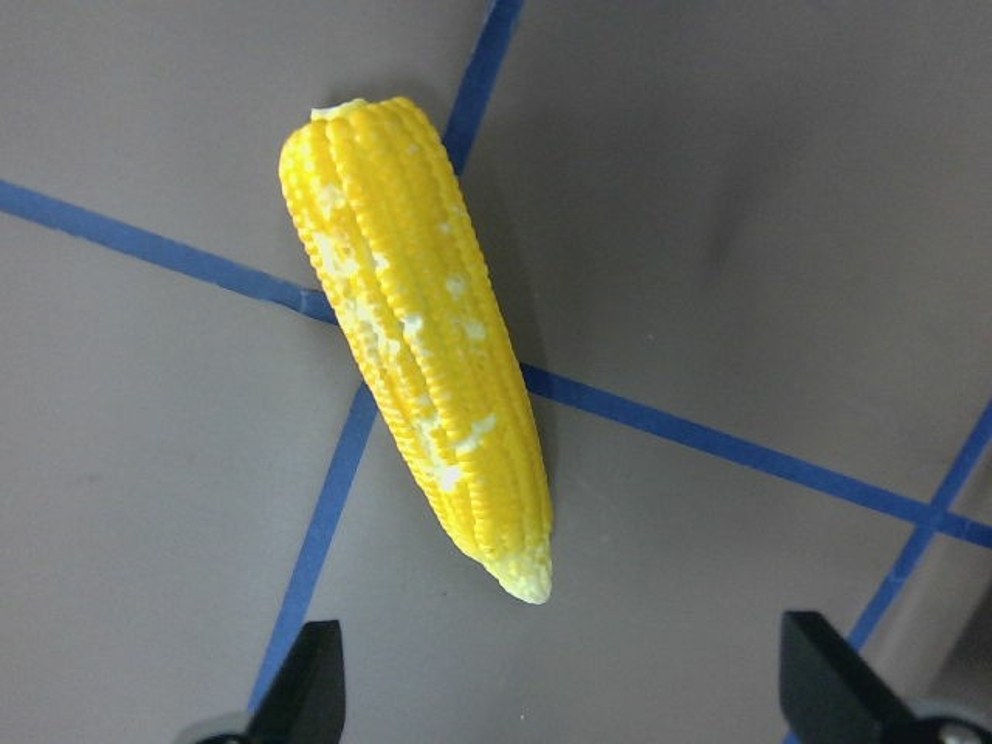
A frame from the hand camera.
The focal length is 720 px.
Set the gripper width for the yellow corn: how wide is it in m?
0.047 metres

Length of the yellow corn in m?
0.182 metres

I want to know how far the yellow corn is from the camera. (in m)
0.198 metres

